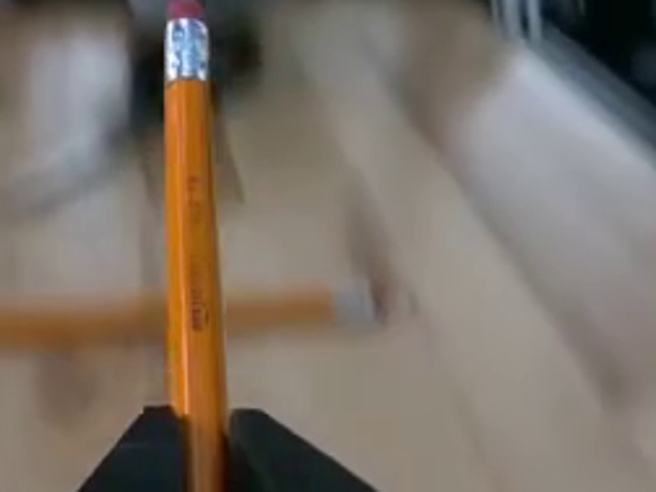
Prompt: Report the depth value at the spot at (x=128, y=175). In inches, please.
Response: 14.4

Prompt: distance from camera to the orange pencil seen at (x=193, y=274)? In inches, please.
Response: 4.4

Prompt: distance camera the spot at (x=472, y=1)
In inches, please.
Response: 24.1

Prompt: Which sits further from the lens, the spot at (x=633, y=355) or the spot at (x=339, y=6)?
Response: spot at (x=339, y=6)

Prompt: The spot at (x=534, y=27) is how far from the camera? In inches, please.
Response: 21.9

